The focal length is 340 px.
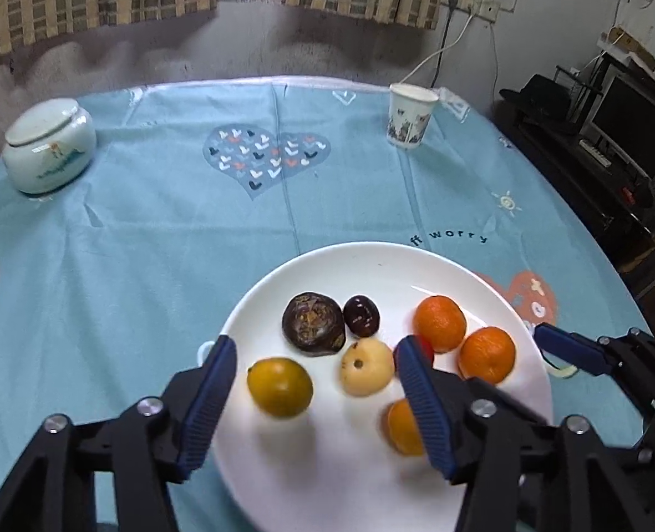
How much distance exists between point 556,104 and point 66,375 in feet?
4.63

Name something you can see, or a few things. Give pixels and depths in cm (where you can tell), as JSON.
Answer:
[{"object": "white plate", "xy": [331, 511], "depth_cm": 17.4}, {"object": "lidded ceramic jar", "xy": [50, 145], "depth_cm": 27.3}, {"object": "paper cup", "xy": [410, 115], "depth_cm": 43.1}, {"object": "monitor", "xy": [642, 128]}]

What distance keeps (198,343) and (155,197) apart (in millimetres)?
185

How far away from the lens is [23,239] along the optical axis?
0.851ft

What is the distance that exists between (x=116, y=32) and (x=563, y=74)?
1642 mm

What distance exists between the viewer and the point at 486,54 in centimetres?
99.6

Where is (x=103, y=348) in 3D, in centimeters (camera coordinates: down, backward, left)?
(6.5, -21.7, 17.1)

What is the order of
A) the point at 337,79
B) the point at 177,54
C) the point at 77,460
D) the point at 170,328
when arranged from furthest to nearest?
the point at 177,54 → the point at 337,79 → the point at 170,328 → the point at 77,460

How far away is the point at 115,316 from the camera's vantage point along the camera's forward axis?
0.773ft

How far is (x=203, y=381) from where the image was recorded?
0.09m

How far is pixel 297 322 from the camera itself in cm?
23.2

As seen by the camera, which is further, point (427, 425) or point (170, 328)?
point (170, 328)

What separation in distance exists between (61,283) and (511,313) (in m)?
0.40

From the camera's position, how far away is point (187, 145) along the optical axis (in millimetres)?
399

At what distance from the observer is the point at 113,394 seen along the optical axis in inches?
7.76

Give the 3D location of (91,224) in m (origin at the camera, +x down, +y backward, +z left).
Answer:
(-0.041, -0.290, 0.244)

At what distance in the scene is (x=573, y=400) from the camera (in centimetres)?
24.4

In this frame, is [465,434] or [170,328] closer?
[465,434]
